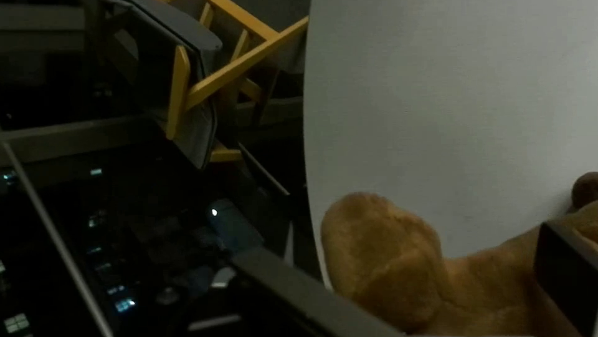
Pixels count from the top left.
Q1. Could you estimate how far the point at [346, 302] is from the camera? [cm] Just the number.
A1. 9.5

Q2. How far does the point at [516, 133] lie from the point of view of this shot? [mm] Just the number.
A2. 266

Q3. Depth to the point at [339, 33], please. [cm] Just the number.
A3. 35.5

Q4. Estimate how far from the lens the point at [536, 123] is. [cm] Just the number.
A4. 25.5

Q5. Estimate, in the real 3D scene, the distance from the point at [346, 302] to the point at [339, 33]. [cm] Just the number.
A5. 29.3

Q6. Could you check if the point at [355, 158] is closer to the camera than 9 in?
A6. no

